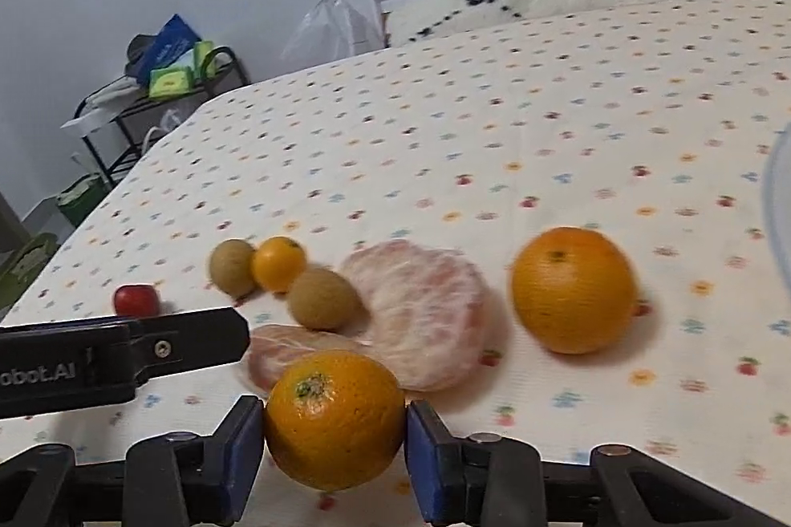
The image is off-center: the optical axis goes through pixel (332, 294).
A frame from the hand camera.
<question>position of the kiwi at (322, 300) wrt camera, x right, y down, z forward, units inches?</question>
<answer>(-0.3, 0.5, 9.1)</answer>
